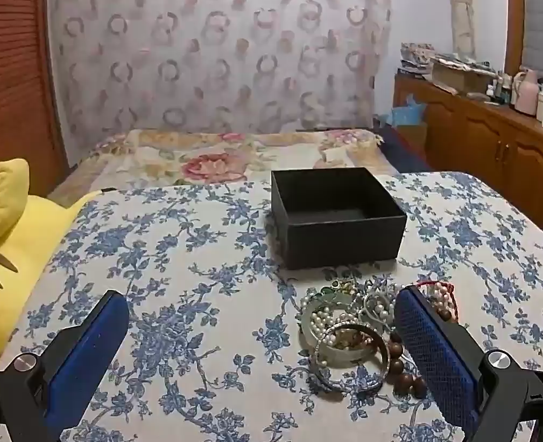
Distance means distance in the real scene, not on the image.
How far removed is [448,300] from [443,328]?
24.3 centimetres

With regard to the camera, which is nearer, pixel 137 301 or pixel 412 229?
pixel 137 301

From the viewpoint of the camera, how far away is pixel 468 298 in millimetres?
298

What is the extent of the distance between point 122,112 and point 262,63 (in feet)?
3.327

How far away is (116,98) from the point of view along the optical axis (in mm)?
1950

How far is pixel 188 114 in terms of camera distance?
6.906ft

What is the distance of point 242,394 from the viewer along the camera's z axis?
223 mm

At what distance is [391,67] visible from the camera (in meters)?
2.155

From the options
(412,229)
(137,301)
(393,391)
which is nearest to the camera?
(393,391)

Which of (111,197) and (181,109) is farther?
(181,109)

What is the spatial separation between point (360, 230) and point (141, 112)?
82.84 inches

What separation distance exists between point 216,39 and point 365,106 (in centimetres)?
115.5

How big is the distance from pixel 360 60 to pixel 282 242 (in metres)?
2.128

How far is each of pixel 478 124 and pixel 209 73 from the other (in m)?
1.670

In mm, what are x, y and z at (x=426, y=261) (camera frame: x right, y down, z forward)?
(179, 49, 352)

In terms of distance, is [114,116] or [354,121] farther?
[354,121]

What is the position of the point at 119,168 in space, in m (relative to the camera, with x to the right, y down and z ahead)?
(-0.579, -0.192, 1.158)

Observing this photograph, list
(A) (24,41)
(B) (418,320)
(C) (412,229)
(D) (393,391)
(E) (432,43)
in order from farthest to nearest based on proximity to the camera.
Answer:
(E) (432,43)
(A) (24,41)
(C) (412,229)
(D) (393,391)
(B) (418,320)

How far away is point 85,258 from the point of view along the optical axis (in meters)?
0.348

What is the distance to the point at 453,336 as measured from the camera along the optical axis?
0.255ft

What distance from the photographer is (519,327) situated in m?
0.254

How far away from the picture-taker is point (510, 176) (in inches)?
50.32

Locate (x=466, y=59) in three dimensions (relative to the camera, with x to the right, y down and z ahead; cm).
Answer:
(123.2, -98.3, 162.5)
